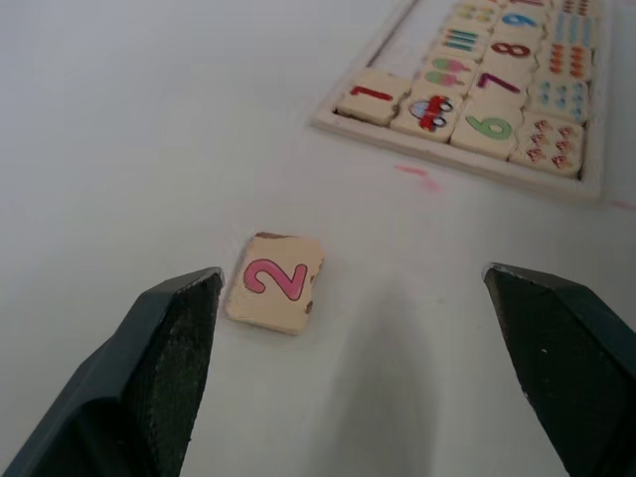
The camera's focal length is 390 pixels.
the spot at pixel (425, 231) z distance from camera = 6 inches.
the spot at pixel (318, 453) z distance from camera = 4 inches.
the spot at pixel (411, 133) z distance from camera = 7 inches.
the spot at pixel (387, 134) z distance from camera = 7 inches.
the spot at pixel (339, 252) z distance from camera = 6 inches.
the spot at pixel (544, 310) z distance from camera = 3 inches.
